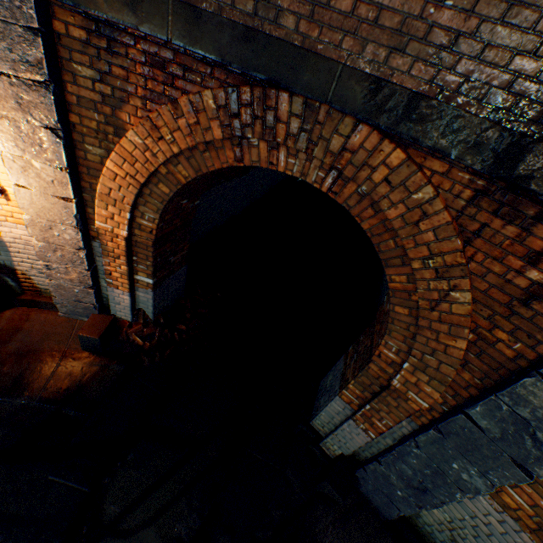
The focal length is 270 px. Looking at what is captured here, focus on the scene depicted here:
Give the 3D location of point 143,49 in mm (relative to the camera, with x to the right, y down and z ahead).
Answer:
(-1110, -1928, 2359)

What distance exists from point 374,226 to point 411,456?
8.78 ft

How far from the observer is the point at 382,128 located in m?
2.04

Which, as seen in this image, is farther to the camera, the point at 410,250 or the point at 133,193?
the point at 133,193

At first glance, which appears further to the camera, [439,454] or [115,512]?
[115,512]

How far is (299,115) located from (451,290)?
1912 millimetres

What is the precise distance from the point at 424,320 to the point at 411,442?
160 cm

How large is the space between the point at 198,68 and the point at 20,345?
4918mm

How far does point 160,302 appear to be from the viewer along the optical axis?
15.8 feet

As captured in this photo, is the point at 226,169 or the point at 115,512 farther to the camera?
the point at 226,169

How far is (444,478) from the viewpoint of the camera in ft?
9.51

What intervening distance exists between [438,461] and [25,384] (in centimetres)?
560

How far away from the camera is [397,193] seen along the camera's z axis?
2.17 m

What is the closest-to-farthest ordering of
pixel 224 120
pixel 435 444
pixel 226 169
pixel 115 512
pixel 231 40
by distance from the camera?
pixel 231 40
pixel 224 120
pixel 435 444
pixel 115 512
pixel 226 169

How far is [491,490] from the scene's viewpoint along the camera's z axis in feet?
8.45

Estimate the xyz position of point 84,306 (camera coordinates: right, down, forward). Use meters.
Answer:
(-3.07, 0.58, 4.45)

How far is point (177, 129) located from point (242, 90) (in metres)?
0.75

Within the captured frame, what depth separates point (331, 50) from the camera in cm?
202

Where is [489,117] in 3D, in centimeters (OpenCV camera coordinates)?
(145, -102, 180)

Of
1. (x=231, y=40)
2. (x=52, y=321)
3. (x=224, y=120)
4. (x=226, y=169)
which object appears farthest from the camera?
(x=226, y=169)

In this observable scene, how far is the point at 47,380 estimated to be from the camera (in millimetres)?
4188

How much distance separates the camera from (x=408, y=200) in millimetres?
2156

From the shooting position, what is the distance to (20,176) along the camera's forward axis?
3.03 metres
